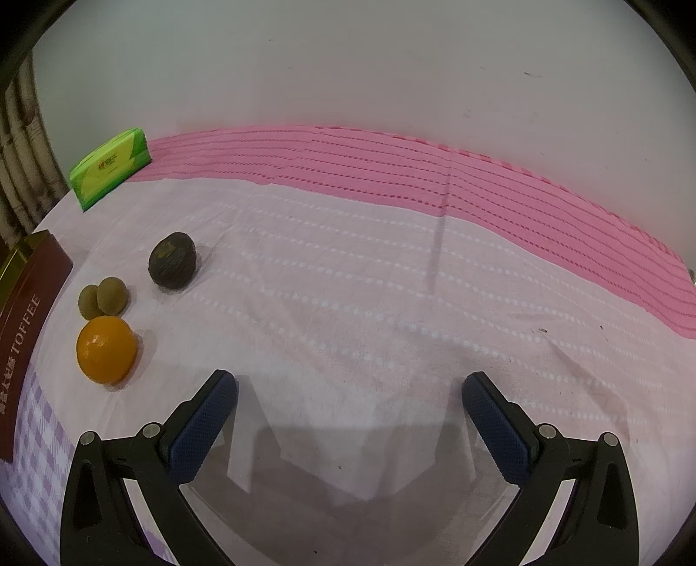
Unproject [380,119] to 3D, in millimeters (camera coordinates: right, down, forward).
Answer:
(36, -206, 262)

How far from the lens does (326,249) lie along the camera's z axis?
0.522 ft

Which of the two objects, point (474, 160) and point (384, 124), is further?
point (384, 124)

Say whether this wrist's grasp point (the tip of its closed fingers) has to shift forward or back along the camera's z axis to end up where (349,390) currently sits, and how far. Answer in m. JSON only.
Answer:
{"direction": "back", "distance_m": 0.020}

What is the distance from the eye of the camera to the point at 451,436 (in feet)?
0.313

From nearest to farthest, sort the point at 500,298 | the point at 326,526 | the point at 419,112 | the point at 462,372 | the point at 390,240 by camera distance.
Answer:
the point at 326,526 < the point at 462,372 < the point at 500,298 < the point at 390,240 < the point at 419,112

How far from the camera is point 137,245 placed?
0.168 m

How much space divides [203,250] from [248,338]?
0.265 feet

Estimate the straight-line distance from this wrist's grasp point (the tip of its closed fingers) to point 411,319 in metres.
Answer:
0.039

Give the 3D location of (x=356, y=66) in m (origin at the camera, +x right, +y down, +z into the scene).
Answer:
(0.008, -0.255, 0.217)

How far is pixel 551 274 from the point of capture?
0.151m

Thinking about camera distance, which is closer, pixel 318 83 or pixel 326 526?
pixel 326 526

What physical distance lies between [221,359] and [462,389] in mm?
113

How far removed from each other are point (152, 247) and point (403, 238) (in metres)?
0.187

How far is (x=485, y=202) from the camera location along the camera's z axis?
7.68 inches

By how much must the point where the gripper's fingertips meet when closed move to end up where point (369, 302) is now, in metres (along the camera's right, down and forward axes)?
(0.009, -0.033, 0.007)

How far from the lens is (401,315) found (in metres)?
0.131

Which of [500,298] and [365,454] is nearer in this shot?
[365,454]

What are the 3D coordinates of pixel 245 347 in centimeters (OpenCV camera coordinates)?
(-5.0, 2.4, 12.1)

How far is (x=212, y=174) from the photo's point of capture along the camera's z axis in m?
0.227

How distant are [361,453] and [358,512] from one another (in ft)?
0.084

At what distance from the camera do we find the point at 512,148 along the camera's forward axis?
0.230m

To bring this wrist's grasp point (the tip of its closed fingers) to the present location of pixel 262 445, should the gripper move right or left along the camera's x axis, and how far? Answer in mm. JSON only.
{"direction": "left", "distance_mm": 37}

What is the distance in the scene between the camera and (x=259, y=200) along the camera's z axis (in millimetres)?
193

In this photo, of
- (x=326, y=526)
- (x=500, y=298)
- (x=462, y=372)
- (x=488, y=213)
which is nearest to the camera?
(x=326, y=526)

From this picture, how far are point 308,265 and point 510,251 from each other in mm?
137

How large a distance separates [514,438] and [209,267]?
176 mm
